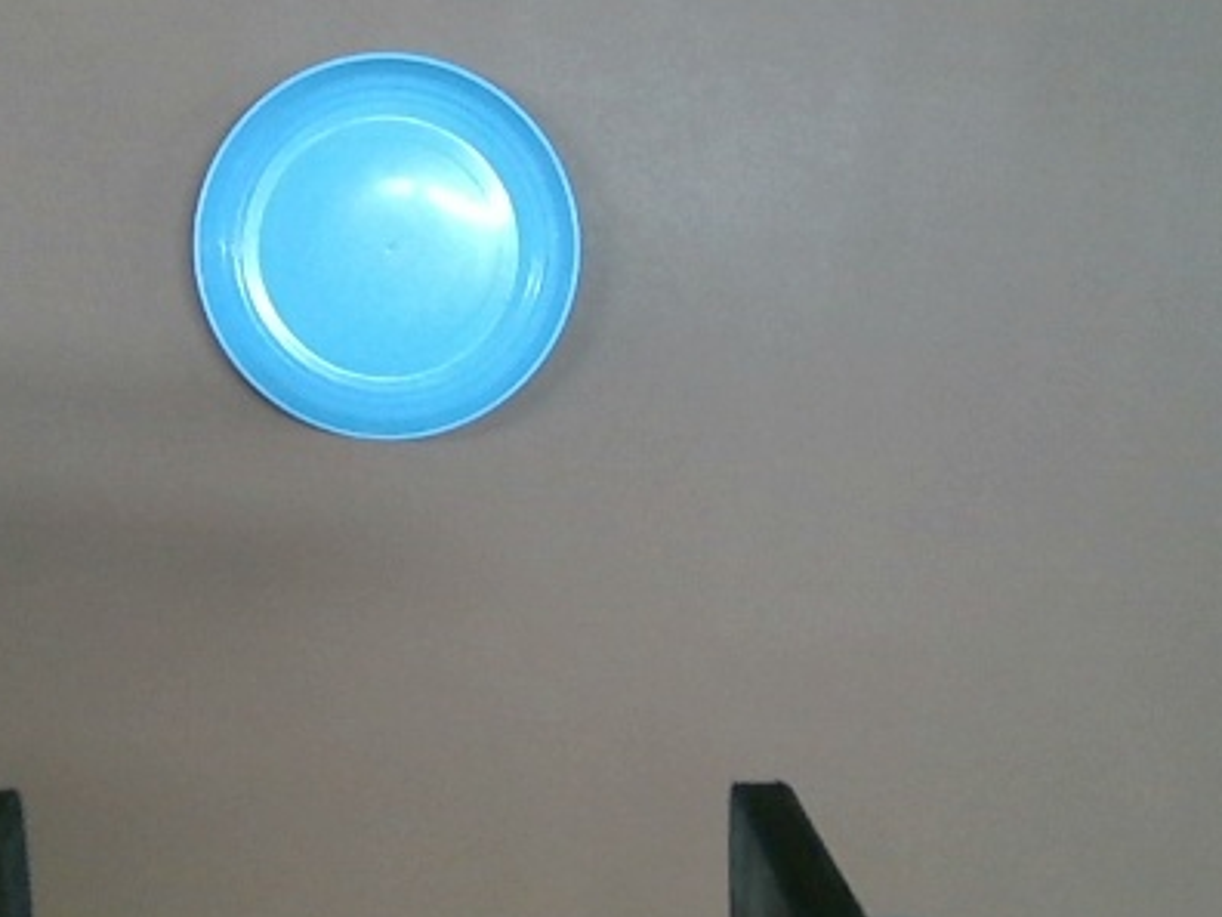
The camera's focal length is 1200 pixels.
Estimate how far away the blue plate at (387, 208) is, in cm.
61.4
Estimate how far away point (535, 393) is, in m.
0.646
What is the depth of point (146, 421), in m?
0.640
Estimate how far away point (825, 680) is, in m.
0.669
